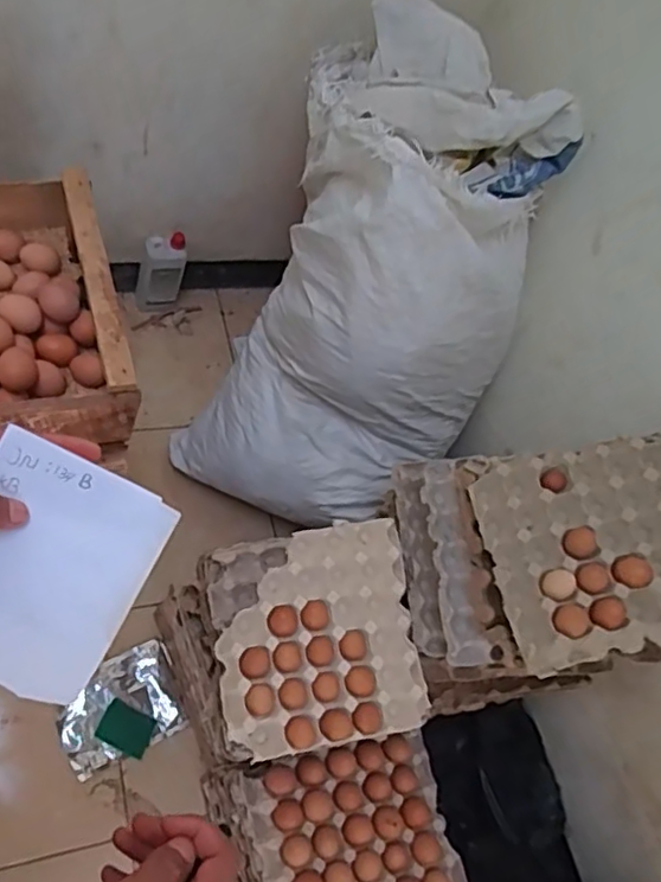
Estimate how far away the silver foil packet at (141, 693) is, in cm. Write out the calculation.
Edge pixels: (59, 740), (171, 681)
True size ≈ 24.5 cm
Size in the image = √((171 - 59)² + (740 - 681)²) = 127 px
Focal length ≈ 700 px
Depth = focal length · true size / size in the image = 700 · 24.5 / 127 = 135.0 cm
